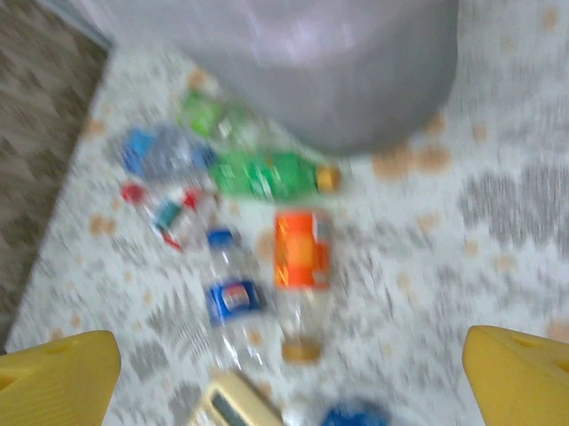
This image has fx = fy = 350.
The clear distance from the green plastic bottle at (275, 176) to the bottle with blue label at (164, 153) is 2.3 centimeters.
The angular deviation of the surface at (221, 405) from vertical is 78°.
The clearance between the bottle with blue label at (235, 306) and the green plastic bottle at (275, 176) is 4.4 centimeters.
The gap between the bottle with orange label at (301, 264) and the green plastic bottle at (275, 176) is 2.5 centimeters.
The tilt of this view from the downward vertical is 32°.
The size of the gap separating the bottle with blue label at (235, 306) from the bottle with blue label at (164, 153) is 9.3 centimeters.
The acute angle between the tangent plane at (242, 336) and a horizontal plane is 0°.
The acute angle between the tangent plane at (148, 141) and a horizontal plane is 6°.
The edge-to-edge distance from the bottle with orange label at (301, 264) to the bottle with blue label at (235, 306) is 2.3 centimeters.
